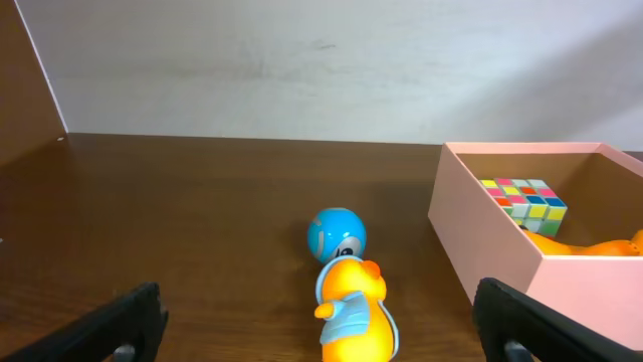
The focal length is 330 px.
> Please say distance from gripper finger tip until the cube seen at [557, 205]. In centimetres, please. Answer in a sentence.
The gap from the gripper tips to the cube seen at [557, 205] is around 35.1 cm.
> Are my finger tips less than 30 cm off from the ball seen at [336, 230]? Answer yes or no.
Yes
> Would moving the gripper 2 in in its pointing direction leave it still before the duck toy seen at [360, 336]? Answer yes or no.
Yes
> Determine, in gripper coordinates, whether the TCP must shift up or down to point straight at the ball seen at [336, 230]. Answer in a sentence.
In gripper coordinates, the vertical direction toward the ball seen at [336, 230] is down.
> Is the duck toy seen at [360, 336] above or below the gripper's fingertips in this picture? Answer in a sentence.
In the picture, the duck toy seen at [360, 336] is below the gripper's fingertips.
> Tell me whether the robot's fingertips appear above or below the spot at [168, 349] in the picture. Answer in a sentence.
In the picture, the robot's fingertips are above the spot at [168, 349].
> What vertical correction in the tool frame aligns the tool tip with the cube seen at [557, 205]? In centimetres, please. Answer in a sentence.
The up/down offset of the cube seen at [557, 205] from the tool axis, in the gripper frame, is 10.1 cm down.
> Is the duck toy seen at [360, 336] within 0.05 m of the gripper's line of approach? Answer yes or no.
No
